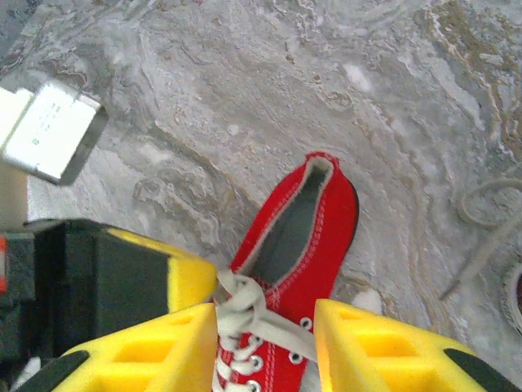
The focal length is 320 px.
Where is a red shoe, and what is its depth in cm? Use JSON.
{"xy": [285, 265], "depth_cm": 18.7}
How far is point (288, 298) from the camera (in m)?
0.18
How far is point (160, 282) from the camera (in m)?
0.15
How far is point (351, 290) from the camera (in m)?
0.23
